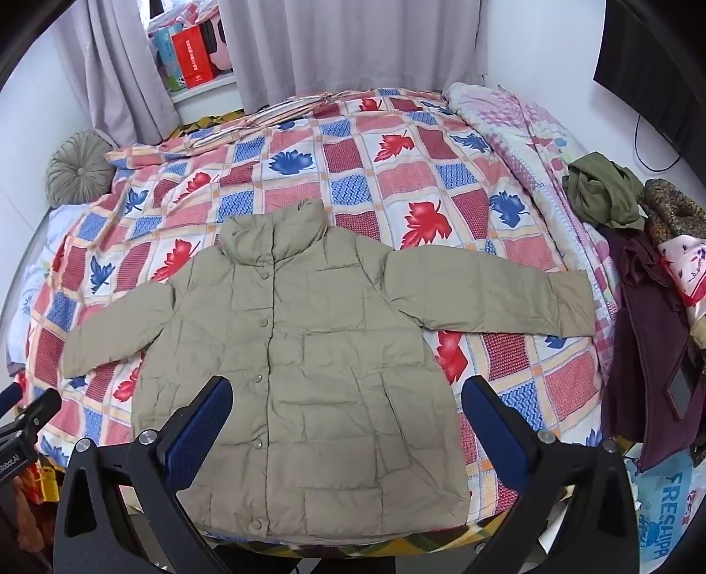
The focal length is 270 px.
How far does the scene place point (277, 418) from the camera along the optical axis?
1.204ft

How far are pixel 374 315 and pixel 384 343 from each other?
0.052 metres

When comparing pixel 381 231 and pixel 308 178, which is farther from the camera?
pixel 308 178

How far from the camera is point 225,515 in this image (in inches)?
10.65

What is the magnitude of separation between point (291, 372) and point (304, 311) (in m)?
0.111

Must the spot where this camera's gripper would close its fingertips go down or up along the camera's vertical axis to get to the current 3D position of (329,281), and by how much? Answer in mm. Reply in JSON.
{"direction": "up", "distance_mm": 73}

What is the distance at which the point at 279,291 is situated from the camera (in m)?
0.492

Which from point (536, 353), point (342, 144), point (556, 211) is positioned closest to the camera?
point (536, 353)

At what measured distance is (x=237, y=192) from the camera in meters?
0.637

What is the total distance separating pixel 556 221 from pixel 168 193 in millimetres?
1049

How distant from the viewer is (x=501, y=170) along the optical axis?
0.617 meters

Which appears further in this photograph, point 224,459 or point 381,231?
point 381,231

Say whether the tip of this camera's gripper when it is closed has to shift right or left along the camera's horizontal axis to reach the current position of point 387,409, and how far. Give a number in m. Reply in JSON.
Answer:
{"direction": "right", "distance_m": 0.059}

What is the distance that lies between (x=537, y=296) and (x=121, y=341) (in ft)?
2.806

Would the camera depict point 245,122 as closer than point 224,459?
No

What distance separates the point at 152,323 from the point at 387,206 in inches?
22.39

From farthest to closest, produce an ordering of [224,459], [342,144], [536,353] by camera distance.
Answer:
1. [342,144]
2. [536,353]
3. [224,459]

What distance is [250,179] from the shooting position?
0.635m

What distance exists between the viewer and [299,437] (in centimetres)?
35.0

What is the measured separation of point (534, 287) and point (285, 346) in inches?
18.90

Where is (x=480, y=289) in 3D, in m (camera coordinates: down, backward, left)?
(-0.021, -0.428, -0.232)

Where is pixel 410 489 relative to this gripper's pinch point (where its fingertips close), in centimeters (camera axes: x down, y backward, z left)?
(21.2, -16.4, -8.4)

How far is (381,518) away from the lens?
270 mm

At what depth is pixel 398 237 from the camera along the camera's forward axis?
548mm

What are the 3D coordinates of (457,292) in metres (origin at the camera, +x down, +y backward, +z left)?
(-0.016, -0.431, -0.188)

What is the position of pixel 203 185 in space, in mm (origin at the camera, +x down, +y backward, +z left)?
(-343, -667, 418)

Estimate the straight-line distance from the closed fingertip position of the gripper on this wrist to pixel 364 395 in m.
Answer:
0.271
